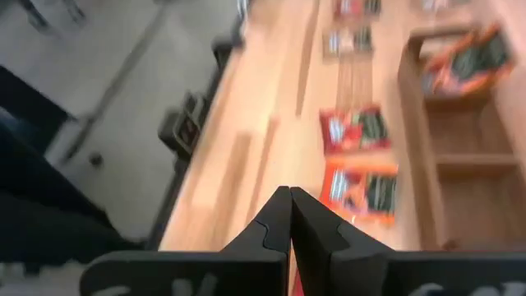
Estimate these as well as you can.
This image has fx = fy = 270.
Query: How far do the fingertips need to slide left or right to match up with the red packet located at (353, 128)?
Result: Right: 9.9 centimetres
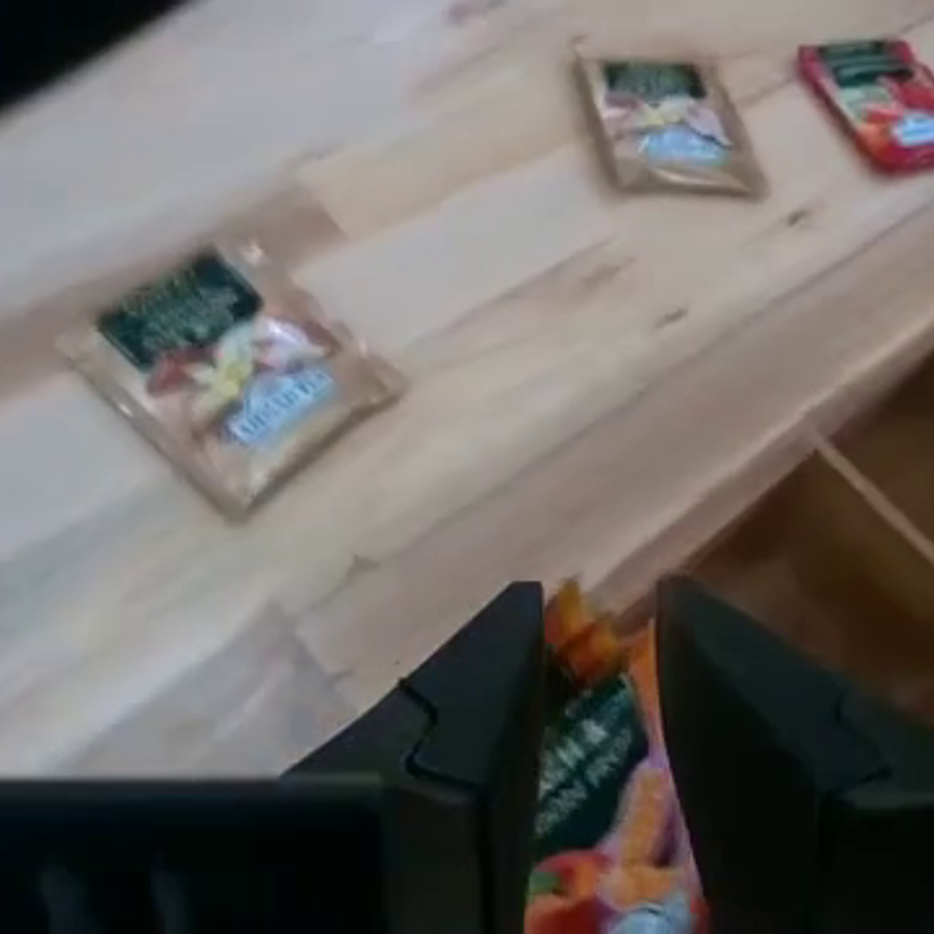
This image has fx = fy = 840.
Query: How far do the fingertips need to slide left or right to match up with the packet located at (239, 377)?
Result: Left: 9.3 centimetres
